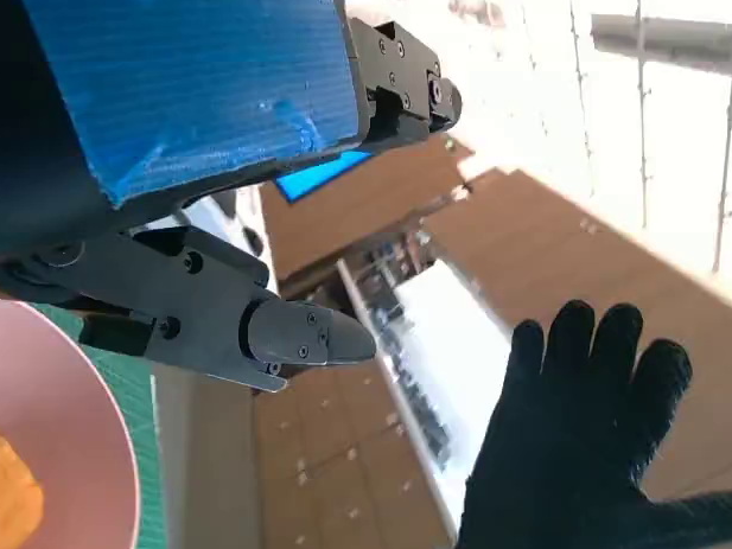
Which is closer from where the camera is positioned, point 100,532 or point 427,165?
point 100,532

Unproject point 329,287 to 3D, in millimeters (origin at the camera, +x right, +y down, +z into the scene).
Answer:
(-288, 103, 3667)

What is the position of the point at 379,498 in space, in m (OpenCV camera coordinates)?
(0.063, 1.087, 2.246)

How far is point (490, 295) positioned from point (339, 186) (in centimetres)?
170.7

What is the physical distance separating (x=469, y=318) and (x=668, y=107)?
1.85m

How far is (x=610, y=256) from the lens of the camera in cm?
289.7

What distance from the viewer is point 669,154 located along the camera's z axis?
10.025 ft

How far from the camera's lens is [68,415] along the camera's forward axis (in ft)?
0.97

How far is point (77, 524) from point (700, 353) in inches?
105.42

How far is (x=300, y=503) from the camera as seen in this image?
2.36 metres

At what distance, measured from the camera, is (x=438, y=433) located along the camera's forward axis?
2.53 meters

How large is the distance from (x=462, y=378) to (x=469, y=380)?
0.04 metres

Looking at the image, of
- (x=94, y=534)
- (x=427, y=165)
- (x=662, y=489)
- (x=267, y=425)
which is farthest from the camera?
(x=427, y=165)

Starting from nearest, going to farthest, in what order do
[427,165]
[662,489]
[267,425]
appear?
[662,489], [267,425], [427,165]

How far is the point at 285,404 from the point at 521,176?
261.5 cm

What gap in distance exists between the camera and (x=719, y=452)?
1903mm

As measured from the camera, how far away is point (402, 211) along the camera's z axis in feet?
12.13

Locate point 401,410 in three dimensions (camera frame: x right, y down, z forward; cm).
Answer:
(19.7, 75.4, 257.2)

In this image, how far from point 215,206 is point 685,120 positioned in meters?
3.04

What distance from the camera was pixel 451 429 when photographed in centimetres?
251.6

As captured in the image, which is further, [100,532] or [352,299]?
[352,299]

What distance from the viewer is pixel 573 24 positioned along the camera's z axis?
128.83 inches

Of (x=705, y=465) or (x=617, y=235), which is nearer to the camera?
(x=705, y=465)
